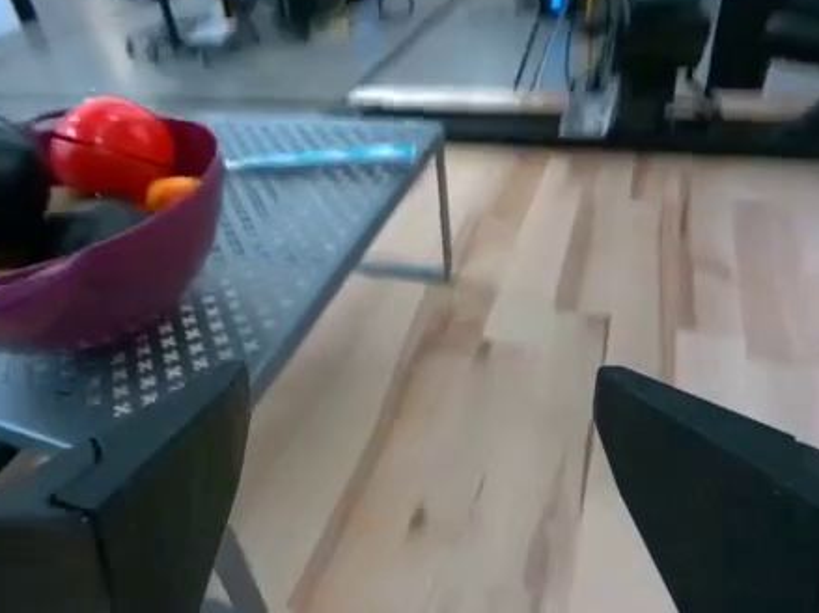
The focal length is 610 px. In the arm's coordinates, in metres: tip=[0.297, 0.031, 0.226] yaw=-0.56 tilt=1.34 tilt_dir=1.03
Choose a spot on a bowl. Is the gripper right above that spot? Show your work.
Bowl: pixel (86, 287)
Spot straight below the gripper: below the picture
Gap right in the picture ≈ -0.110 m
Gap up in the picture ≈ 0.089 m
Picture right, in the arm's axes = (cos(yaw), sin(yaw)) = (cos(-0.56), sin(-0.56)) = (0.847, -0.531)
Picture up, in the arm's axes = (-sin(yaw), cos(yaw)) = (0.531, 0.847)
Move = gap right × picture right + gap up × picture up = -0.110 × (0.847, -0.531) + 0.089 × (0.531, 0.847) = (-0.046, 0.134) m
Goal = tip + move = (0.297, 0.031) + (-0.046, 0.134) = (0.251, 0.165) m
Length of the move = √((-0.046)² + 0.134²) = 0.142 m
Lined up (within 0.02 m)? 0.142 ≥ 0.02, so no
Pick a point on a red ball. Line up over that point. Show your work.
Red ball: pixel (112, 140)
Spot straight below the gripper: below the picture
Gap right in the picture ≈ -0.126 m
Gap up in the picture ≈ 0.177 m
Picture right, in the arm's axes = (cos(yaw), sin(yaw)) = (cos(-0.56), sin(-0.56)) = (0.847, -0.531)
Picture up, in the arm's axes = (-sin(yaw), cos(yaw)) = (0.531, 0.847)
Move = gap right × picture right + gap up × picture up = -0.126 × (0.847, -0.531) + 0.177 × (0.531, 0.847) = (-0.013, 0.217) m
Goal = tip + move = (0.297, 0.031) + (-0.013, 0.217) = (0.284, 0.248) m
Length of the move = √((-0.013)² + 0.217²) = 0.217 m
Already lined up (within 0.02 m)? 0.217 ≥ 0.02, so no
